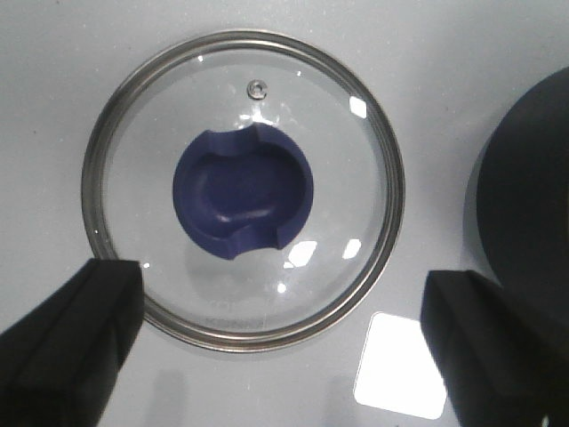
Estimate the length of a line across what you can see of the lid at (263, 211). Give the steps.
Physical span: about 17.4 cm
Opposite edges: (144, 64), (345, 313)
Apparent span = sqrt((345 - 144)^2 + (313 - 64)^2) = 320 px
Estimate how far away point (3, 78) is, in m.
0.24
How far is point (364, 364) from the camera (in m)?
0.25
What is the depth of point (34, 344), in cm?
7.5
